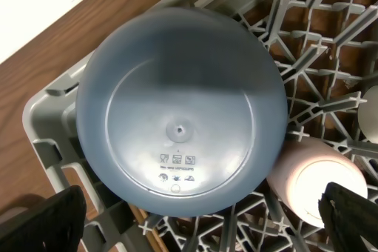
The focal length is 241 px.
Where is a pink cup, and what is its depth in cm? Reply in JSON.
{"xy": [320, 180], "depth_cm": 17.7}
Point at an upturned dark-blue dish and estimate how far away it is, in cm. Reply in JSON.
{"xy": [180, 111], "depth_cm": 18.8}
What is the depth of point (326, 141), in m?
0.263
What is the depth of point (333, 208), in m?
0.086
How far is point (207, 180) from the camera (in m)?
0.200
